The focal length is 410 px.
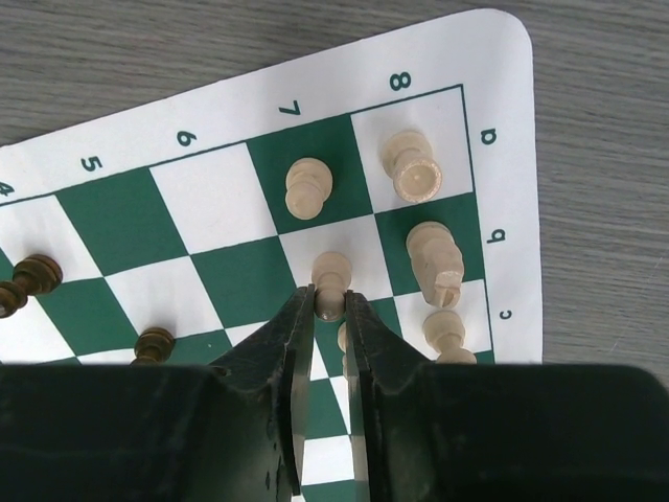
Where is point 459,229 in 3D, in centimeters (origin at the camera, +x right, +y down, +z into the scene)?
(4.6, -0.8, 15.3)

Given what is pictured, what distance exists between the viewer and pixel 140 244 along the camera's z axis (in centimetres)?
15.9

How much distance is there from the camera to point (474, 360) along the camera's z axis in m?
0.148

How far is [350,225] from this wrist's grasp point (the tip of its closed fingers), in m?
0.029

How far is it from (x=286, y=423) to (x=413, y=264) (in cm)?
8.5

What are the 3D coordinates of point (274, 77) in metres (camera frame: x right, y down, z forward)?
(-0.020, -0.055, 0.131)

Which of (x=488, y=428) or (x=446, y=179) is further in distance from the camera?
(x=446, y=179)

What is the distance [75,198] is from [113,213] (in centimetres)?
1.4

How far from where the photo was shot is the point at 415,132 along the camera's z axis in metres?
0.137

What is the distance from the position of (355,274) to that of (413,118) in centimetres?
6.2

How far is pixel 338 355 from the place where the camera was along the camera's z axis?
0.182 metres

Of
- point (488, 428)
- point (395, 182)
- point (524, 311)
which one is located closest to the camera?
point (488, 428)

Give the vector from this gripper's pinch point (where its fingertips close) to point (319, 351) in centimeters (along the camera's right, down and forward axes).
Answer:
(-0.5, 2.7, 3.2)

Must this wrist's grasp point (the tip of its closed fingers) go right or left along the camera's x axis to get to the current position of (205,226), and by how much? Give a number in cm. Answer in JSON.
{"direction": "left", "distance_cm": 4.7}

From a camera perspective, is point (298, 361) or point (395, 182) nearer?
point (298, 361)

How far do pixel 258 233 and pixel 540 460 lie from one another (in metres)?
0.136

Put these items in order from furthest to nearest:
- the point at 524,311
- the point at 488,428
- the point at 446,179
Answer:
the point at 524,311, the point at 446,179, the point at 488,428

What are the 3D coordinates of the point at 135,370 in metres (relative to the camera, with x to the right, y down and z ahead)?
(-0.017, 0.010, 0.034)

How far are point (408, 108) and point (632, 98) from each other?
7.3 cm

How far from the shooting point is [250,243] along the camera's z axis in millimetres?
158

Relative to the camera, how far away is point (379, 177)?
0.145m

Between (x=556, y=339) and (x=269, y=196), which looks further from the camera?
(x=556, y=339)

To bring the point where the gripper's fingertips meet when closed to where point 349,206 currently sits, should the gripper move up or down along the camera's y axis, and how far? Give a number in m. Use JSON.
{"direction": "up", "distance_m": 0.034}

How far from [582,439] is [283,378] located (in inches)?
2.00

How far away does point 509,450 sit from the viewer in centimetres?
3.0

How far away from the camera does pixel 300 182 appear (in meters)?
0.123

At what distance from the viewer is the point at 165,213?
15.3 centimetres
